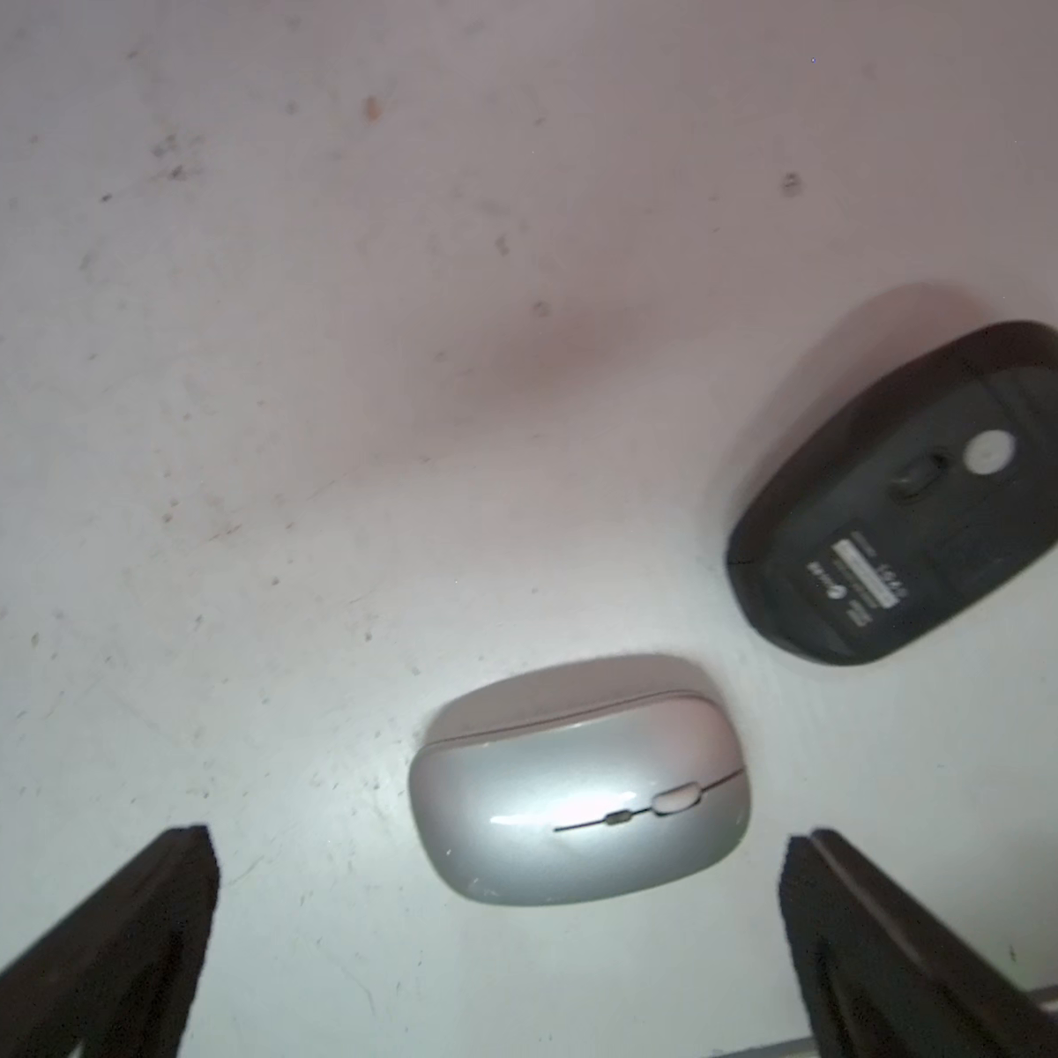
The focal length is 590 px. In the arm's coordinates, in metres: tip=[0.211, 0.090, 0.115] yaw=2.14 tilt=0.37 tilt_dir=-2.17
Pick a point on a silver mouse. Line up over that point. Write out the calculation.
Silver mouse: at (570, 809)
Going straight down, the gripper lands at: (561, 646)
Error right in the image ~ 0.004 m
Error up in the image ~ -0.043 m
Image right, in the arm's axes = (cos(yaw), sin(yaw)) = (cos(2.14), sin(2.14)) = (-0.539, 0.842)
Image up, in the arm's axes = (-sin(yaw), cos(yaw)) = (-0.842, -0.539)
Move = error right * image right + error up * image up = 0.004 * (-0.539, 0.842) + (-0.043) * (-0.842, -0.539) = (0.034, 0.027) m
Target = tip + move = (0.211, 0.090) + (0.034, 0.027) = (0.245, 0.117) m
Length of the move = sqrt(0.034**2 + 0.027**2) = 0.043 m
Lined up already (within 0.02 m)? 0.043 >= 0.02, so no
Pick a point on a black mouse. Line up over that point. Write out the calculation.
Black mouse: at (941, 482)
Going straight down, the gripper lands at: (561, 646)
Error right in the image ~ 0.097 m
Error up in the image ~ 0.055 m
Image right, in the arm's axes = (cos(yaw), sin(yaw)) = (cos(2.14), sin(2.14)) = (-0.539, 0.842)
Image up, in the arm's axes = (-sin(yaw), cos(yaw)) = (-0.842, -0.539)
Move = error right * image right + error up * image up = 0.097 * (-0.539, 0.842) + 0.055 * (-0.842, -0.539) = (-0.099, 0.052) m
Target = tip + move = (0.211, 0.090) + (-0.099, 0.052) = (0.112, 0.142) m
Length of the move = sqrt((-0.099)**2 + 0.052**2) = 0.112 m
Lined up already (within 0.02 m)? 0.112 >= 0.02, so no
